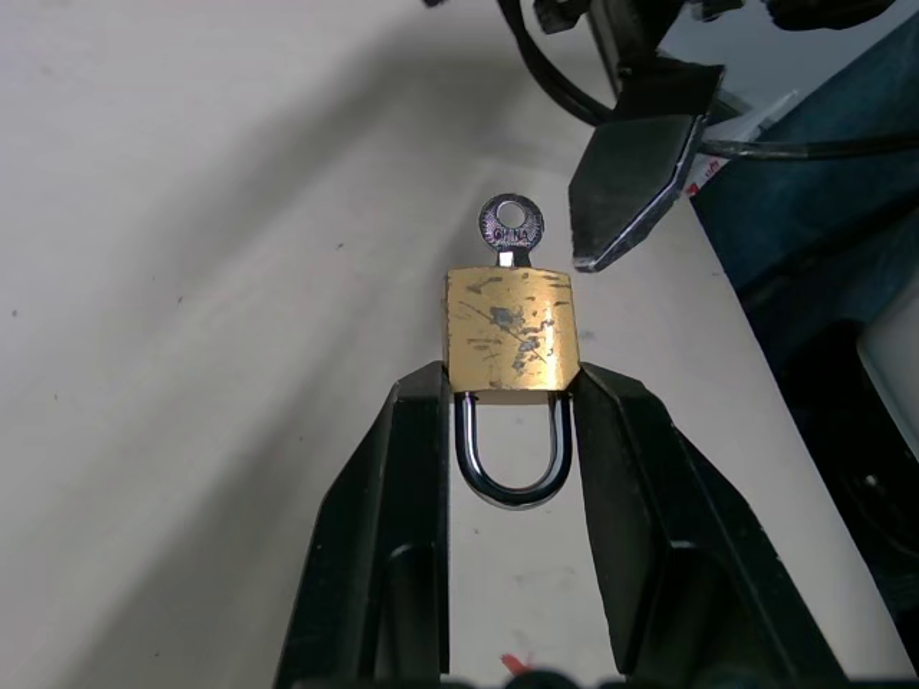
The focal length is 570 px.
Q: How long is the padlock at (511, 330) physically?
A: 56 millimeters
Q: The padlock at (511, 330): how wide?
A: 22 millimeters
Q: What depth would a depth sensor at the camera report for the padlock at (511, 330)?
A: 90 millimeters
